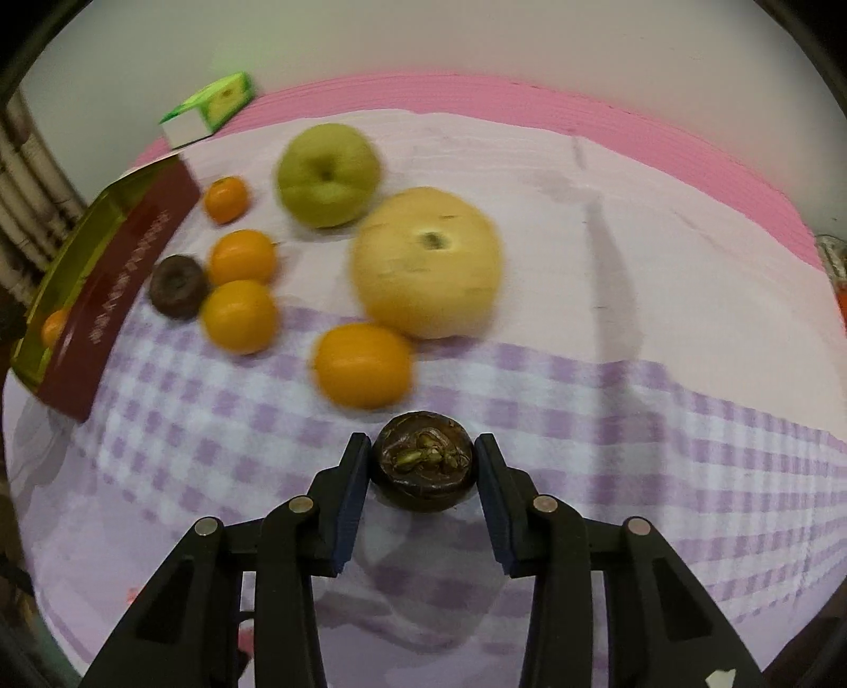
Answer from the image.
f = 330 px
A gripper starting at the camera moves straight at a fixed speed. Which of the dark brown mangosteen or the green apple takes less time to reach?
the dark brown mangosteen

With two side-by-side cameras at this spot, which would have the smaller pixel offset between views: the green apple or the dark brown mangosteen?
the green apple

If this photo were turned upside down, which would then appear lower in it: the green apple or the dark brown mangosteen?
the green apple

